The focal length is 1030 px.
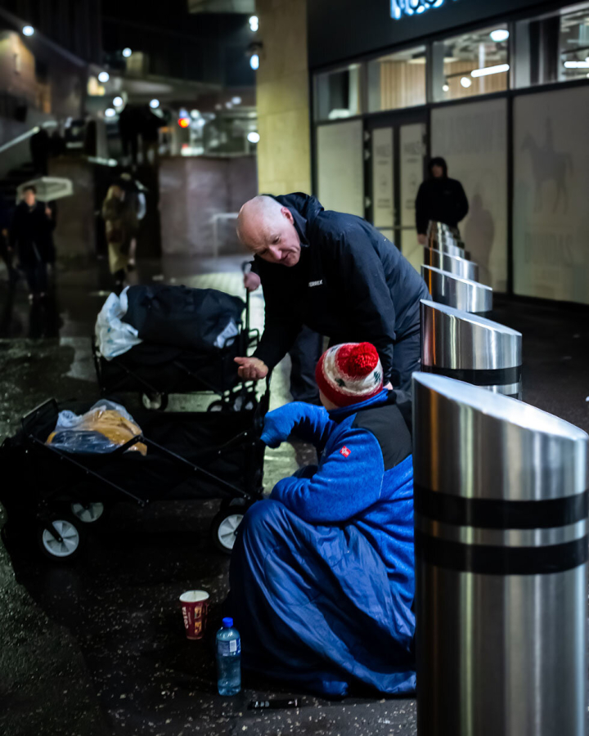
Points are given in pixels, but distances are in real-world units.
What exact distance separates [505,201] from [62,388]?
8218 millimetres

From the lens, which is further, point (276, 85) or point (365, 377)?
point (276, 85)

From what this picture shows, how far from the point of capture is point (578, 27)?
1352 cm

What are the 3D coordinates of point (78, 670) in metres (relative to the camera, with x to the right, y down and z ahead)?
(-0.80, 1.12, 3.80)

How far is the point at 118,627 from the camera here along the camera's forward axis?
420 centimetres

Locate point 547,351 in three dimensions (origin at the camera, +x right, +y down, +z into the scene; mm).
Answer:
(2612, -173, 10617)

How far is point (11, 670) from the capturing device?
3822mm

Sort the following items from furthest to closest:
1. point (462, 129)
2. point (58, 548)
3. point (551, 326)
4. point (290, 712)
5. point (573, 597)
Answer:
point (462, 129)
point (551, 326)
point (58, 548)
point (290, 712)
point (573, 597)

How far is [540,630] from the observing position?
6.79 ft

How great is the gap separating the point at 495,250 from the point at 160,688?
42.0ft

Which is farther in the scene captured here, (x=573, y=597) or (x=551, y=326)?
(x=551, y=326)

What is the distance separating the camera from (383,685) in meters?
3.53

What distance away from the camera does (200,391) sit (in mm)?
7727

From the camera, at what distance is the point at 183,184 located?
29.4 m

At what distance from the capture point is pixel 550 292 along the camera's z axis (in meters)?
14.5

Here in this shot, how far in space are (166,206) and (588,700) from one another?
27.1 meters

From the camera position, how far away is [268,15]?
21531 mm

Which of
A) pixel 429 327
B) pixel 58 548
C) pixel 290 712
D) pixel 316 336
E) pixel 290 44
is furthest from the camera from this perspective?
pixel 290 44

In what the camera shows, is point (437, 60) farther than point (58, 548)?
Yes

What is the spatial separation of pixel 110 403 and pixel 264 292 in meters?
1.34

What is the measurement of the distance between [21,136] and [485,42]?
76.7 feet

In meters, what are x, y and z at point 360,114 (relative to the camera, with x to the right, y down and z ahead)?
(1.22, -4.71, 19.09)

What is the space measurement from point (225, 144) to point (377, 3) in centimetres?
1958
